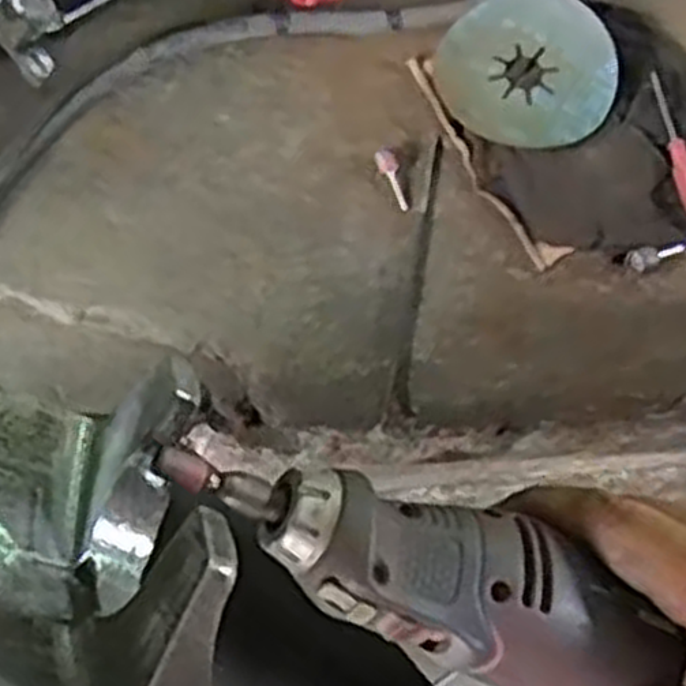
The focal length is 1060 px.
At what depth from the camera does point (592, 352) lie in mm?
602

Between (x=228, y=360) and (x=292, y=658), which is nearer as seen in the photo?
(x=292, y=658)

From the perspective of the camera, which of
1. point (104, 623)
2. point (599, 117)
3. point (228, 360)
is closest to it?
point (104, 623)

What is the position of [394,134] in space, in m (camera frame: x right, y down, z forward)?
(0.032, -0.128, 0.651)

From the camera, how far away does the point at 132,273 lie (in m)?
0.60

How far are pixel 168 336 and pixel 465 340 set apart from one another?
0.17 m

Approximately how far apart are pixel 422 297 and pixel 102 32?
0.26m

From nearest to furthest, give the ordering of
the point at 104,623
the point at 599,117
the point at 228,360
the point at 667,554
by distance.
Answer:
the point at 104,623, the point at 667,554, the point at 228,360, the point at 599,117

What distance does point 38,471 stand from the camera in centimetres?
29.0

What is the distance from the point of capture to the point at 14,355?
1.946 feet

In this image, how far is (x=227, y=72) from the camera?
2.159ft

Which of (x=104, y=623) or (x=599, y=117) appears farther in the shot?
(x=599, y=117)

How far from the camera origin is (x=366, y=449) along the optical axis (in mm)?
604

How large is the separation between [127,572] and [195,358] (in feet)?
1.09

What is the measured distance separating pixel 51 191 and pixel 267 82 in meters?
0.15

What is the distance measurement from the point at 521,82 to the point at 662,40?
0.11 meters

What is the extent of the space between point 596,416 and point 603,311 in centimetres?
6.0

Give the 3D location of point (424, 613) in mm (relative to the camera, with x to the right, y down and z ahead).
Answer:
(21, 71, 282)

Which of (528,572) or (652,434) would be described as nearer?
(528,572)

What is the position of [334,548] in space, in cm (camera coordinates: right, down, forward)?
(-0.2, 5.3, 27.6)

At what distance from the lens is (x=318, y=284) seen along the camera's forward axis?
0.61 m

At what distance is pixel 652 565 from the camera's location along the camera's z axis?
0.976ft

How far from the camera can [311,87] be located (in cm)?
66.0
